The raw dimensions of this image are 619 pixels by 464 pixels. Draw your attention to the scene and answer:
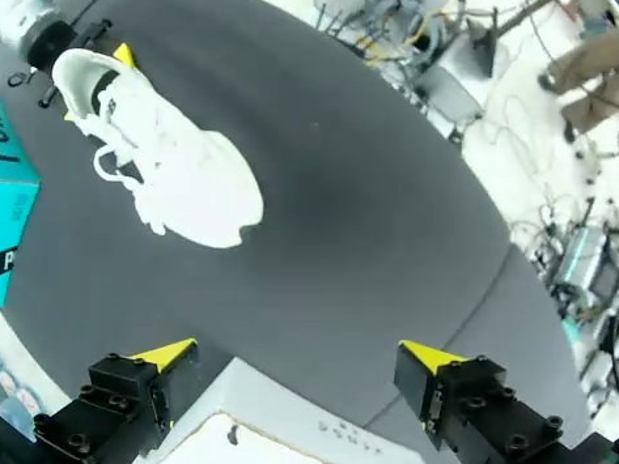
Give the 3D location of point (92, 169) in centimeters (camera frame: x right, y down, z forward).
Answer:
(-28.0, -8.5, 27.1)

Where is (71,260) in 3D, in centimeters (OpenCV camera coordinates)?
(-32.7, 3.6, 27.4)

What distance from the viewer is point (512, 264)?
1.097 ft

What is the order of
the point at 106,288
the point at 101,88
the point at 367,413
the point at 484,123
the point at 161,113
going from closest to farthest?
the point at 161,113, the point at 101,88, the point at 106,288, the point at 367,413, the point at 484,123

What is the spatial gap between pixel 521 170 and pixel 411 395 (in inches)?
62.99

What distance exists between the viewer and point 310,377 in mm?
313

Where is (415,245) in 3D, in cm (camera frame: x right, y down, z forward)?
(12.7, 1.5, 31.5)

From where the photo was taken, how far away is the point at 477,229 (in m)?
0.32

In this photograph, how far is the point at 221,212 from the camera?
233 mm

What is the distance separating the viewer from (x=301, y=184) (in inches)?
11.74

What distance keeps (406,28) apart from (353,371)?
1171 millimetres

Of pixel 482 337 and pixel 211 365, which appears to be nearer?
pixel 211 365

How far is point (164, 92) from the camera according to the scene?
0.901ft

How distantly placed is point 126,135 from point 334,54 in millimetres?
254

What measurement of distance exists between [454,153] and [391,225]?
133mm

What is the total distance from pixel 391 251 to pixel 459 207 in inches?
4.44

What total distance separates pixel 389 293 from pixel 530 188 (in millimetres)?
1463

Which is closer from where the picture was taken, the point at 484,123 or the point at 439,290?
the point at 439,290

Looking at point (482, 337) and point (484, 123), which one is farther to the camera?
point (484, 123)

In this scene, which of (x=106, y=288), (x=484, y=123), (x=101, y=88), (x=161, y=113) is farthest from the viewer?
(x=484, y=123)

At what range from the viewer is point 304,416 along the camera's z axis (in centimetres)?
27.5

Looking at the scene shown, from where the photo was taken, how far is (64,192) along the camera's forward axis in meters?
0.27

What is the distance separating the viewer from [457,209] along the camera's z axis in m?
0.32
